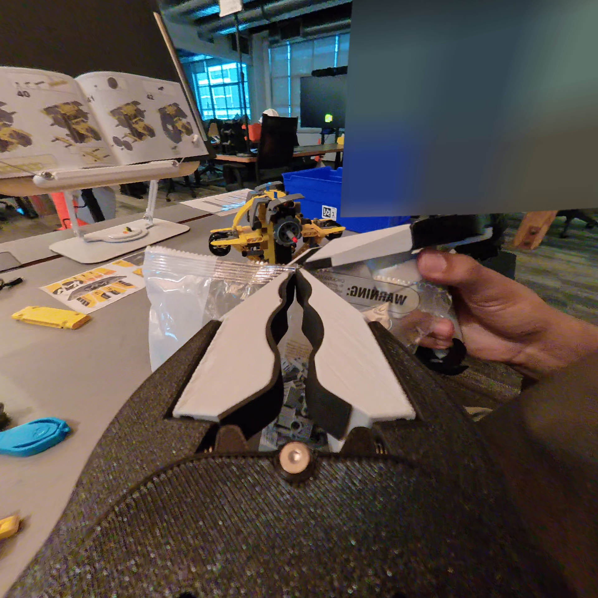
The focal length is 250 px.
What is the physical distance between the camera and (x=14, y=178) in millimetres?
341

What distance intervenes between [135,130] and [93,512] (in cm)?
55.3

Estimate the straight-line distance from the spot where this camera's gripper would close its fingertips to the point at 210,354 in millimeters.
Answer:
84

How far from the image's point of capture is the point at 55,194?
244.0cm

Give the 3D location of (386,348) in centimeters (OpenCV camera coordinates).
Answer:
(2.9, 1.7, 8.4)

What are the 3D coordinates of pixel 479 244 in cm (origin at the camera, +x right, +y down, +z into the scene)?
(15.0, -4.5, 20.9)

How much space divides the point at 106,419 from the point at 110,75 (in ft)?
1.660

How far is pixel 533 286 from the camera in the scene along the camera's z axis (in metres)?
1.788

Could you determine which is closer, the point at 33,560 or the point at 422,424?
the point at 422,424

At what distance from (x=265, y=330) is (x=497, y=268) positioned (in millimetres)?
2488

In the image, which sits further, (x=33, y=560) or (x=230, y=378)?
(x=33, y=560)

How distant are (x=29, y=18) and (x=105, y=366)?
0.491 meters

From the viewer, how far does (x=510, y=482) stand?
0.500 feet

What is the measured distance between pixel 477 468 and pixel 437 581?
25 millimetres

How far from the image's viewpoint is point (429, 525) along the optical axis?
43 mm

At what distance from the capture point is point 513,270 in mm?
1957

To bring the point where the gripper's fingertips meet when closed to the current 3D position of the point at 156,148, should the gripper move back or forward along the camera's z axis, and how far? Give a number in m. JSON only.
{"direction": "forward", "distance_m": 0.301}

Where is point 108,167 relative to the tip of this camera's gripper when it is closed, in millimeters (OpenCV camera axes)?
(-302, -194, 245)

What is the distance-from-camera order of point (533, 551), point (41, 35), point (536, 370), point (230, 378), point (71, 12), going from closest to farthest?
point (533, 551)
point (230, 378)
point (536, 370)
point (41, 35)
point (71, 12)

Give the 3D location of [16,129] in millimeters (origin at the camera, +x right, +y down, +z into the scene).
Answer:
(-379, -228, 337)

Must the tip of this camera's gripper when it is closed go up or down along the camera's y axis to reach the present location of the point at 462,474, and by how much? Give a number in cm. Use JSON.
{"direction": "down", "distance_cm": 5.2}

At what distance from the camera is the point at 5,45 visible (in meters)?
0.327

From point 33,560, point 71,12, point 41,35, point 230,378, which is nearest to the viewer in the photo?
point 230,378

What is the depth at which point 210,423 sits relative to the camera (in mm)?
63

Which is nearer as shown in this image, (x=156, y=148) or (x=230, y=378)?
(x=230, y=378)

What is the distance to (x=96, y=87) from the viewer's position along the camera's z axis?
0.388 metres

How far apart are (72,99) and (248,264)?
1.517ft
